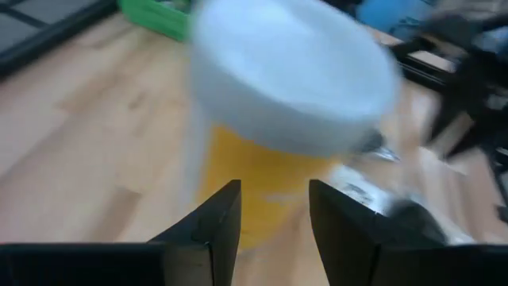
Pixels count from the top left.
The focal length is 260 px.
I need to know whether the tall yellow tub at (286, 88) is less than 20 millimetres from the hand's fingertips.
no
